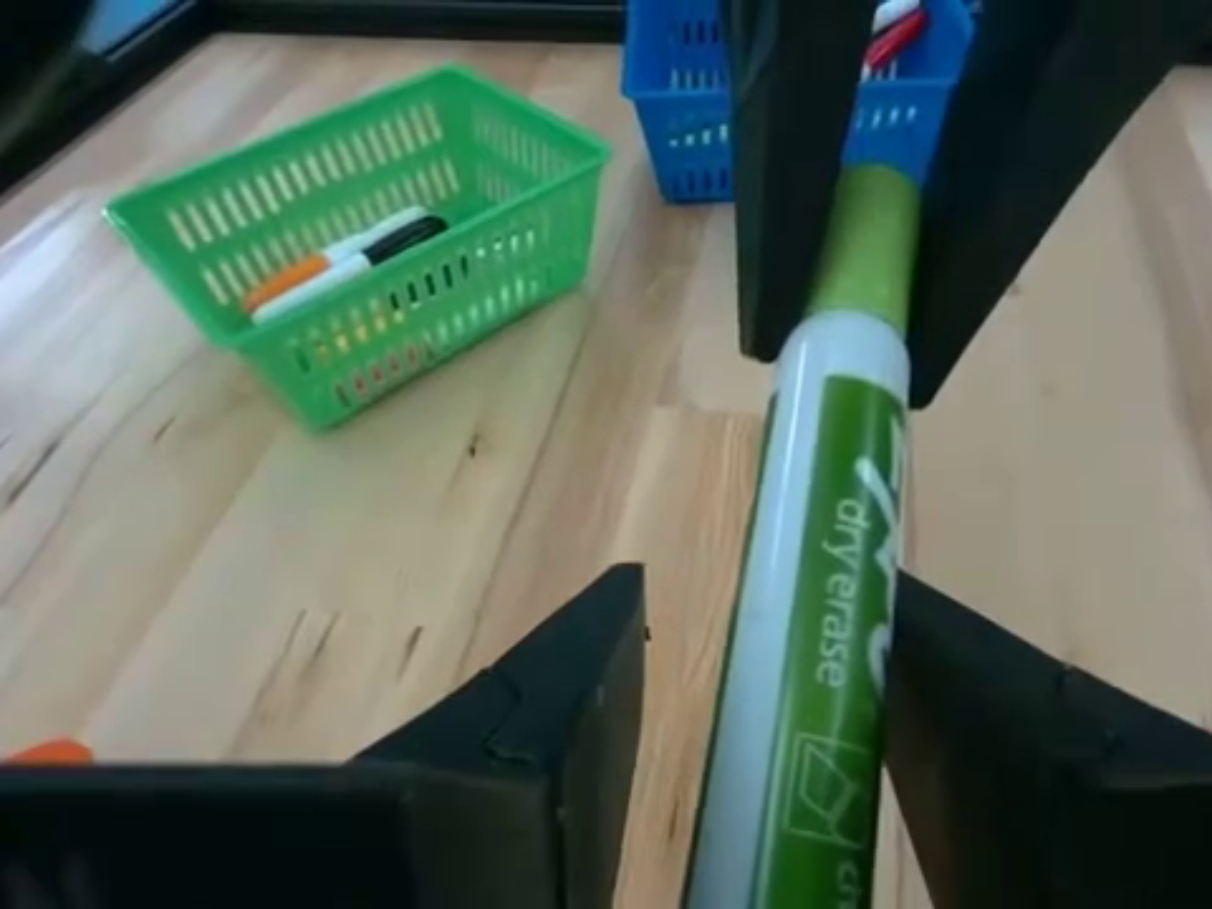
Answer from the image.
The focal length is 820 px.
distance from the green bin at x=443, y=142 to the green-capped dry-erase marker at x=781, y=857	0.356 metres
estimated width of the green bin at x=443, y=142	0.147 metres
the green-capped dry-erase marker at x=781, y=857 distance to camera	0.069 metres
